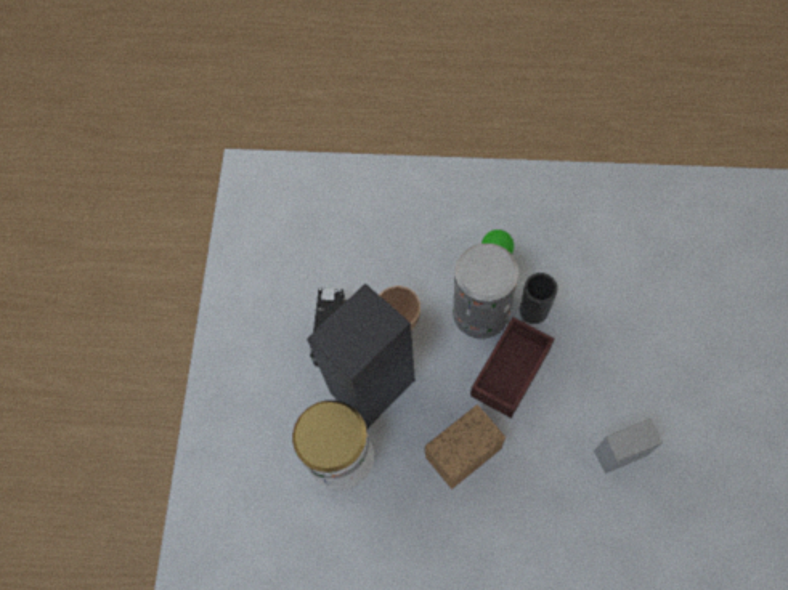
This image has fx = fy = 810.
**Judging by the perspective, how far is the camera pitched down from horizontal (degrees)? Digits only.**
66

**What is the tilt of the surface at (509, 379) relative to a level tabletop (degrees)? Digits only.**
0

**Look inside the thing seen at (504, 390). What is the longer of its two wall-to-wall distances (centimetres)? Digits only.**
8.9

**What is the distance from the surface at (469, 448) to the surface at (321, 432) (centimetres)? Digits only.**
15.6

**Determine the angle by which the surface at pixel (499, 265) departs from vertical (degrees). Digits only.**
90

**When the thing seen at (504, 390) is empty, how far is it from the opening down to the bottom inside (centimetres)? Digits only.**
3.1

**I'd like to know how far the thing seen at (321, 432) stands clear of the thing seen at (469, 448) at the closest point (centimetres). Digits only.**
5.7

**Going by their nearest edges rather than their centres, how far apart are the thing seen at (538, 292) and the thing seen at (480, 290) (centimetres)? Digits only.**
1.2

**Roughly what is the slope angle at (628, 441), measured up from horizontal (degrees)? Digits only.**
0

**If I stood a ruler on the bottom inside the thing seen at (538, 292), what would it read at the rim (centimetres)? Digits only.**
5.7

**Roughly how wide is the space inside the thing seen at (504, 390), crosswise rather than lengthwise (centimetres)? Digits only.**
4.6

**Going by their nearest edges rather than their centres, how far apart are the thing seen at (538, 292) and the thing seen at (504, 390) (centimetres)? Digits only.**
1.5

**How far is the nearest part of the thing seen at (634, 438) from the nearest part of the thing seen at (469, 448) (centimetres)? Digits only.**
10.2

